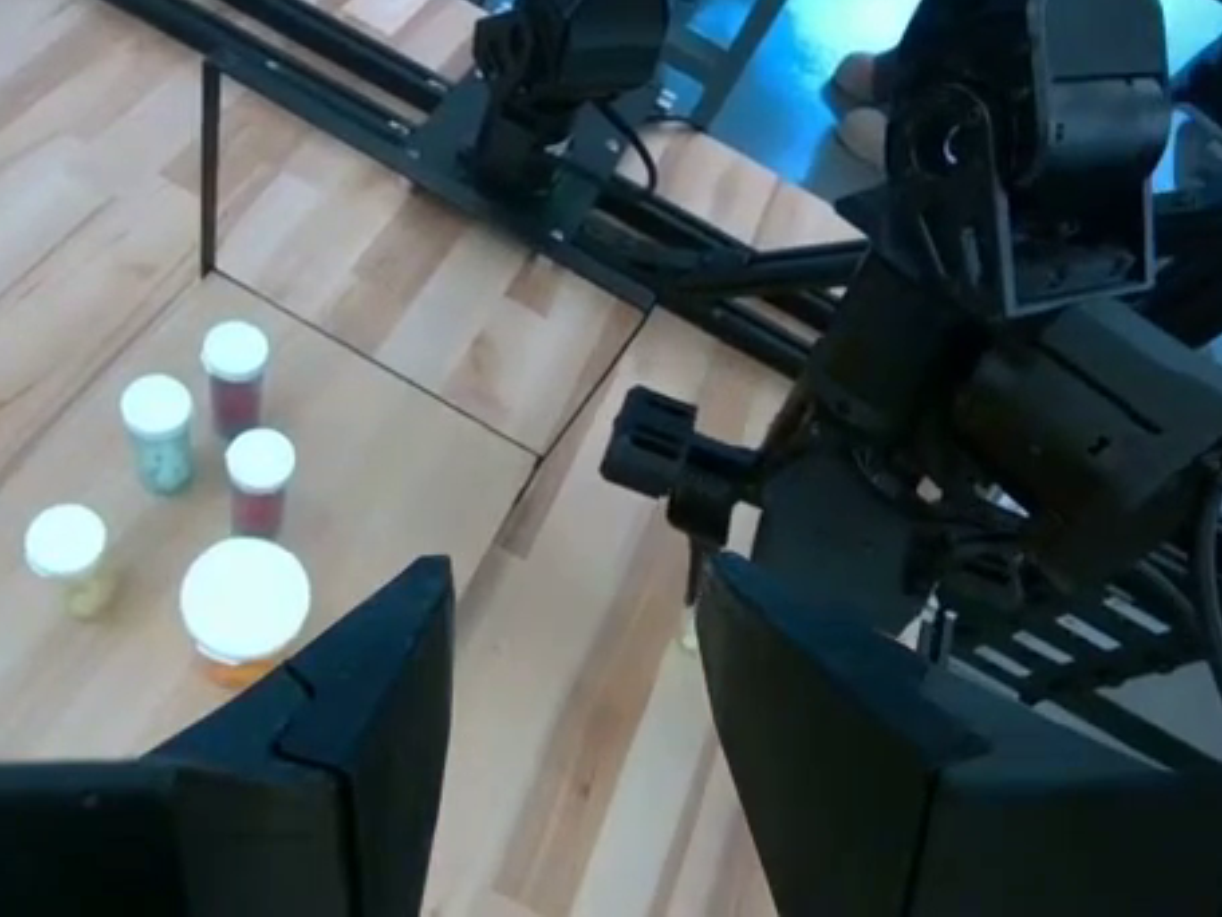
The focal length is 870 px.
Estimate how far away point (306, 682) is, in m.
0.071
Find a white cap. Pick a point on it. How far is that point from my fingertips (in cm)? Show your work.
Where the fingertips would meet: pixel (576, 594), depth ≈ 11.0 cm
White cap: pixel (247, 580), depth ≈ 31.6 cm
Forward = object depth - fingertip depth = 31.6 - 11.0 = 20.6 cm
Right of the fingertips ≈ -10.1 cm
Down from the fingertips ≈ 3.1 cm
Distance = √(forward² + right² + down²) = √(20.6² + (-10.1)² + 3.1²) = 23.2 cm
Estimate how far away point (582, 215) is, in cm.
57.2
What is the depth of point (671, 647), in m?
0.469
